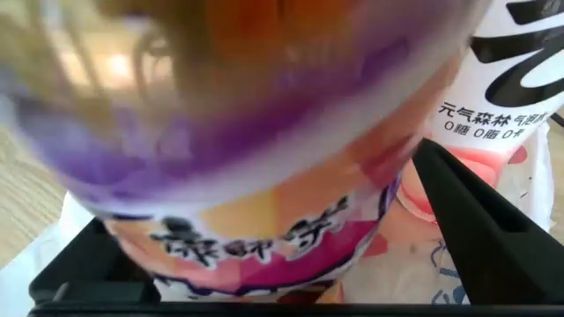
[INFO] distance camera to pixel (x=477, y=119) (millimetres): 92
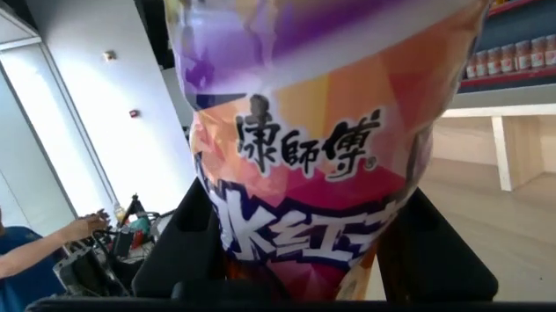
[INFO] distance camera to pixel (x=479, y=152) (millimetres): 688
